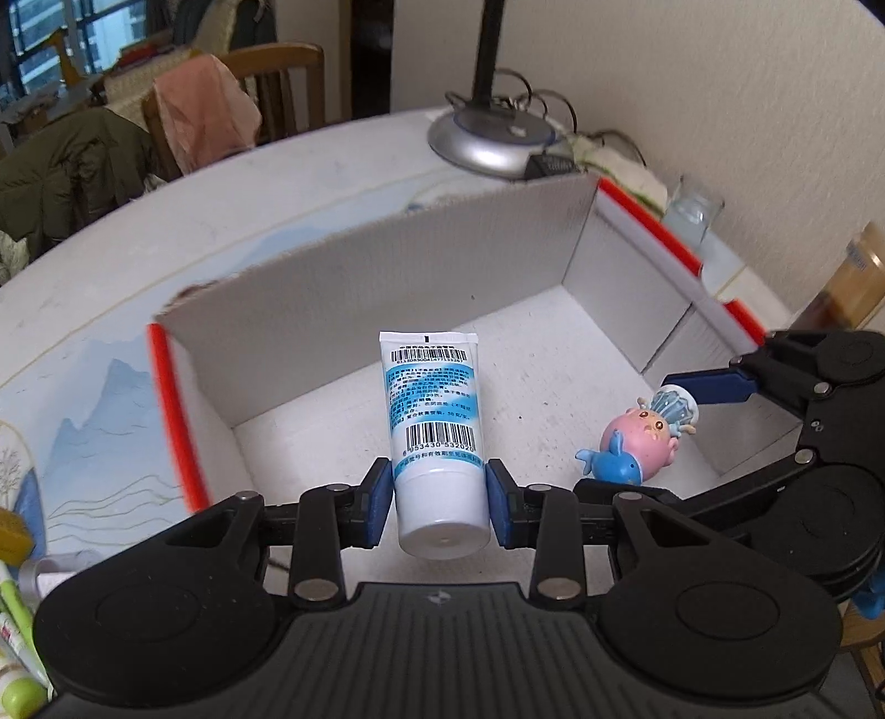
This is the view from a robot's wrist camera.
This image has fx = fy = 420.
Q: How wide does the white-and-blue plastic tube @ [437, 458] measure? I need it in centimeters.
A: My estimate is 3.4 centimeters.
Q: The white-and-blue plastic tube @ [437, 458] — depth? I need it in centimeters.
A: Roughly 14.1 centimeters from the viewpoint.
